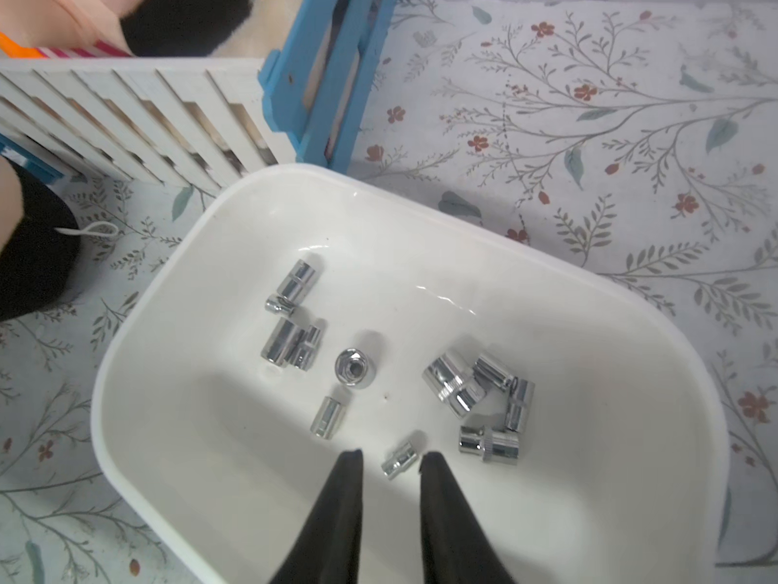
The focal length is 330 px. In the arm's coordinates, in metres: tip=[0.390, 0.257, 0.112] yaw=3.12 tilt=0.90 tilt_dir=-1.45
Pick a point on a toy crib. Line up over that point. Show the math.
Toy crib: pixel (77, 116)
Where the gripper would land: (419, 459)
Error right in the picture ≈ -0.227 m
Error up in the picture ≈ 0.198 m
Picture right, in the arm's axes = (cos(yaw), sin(yaw)) = (cos(3.12), sin(3.12)) = (-1.000, 0.022)
Picture up, in the arm's axes = (-sin(yaw), cos(yaw)) = (-0.022, -1.000)
Move = error right × picture right + error up × picture up = -0.227 × (-1.000, 0.022) + 0.198 × (-0.022, -1.000) = (0.223, -0.203) m
New position = tip + move = (0.390, 0.257) + (0.223, -0.203) = (0.613, 0.054) m
Distance to move = √(0.223² + (-0.203)²) = 0.302 m
Lined up to begin with (within 0.02 m)? 0.302 ≥ 0.02, so no
